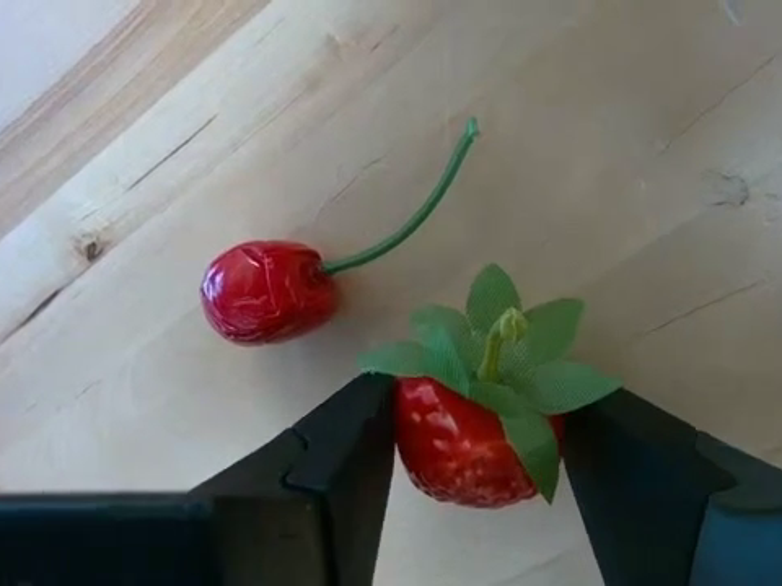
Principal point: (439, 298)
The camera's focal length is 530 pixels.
1. Tell me where the stemmed cherry is, measured from the fingertips: x, y, z in millimetres, camera axes x right, y down, z forward.
[-42, -21, -11]
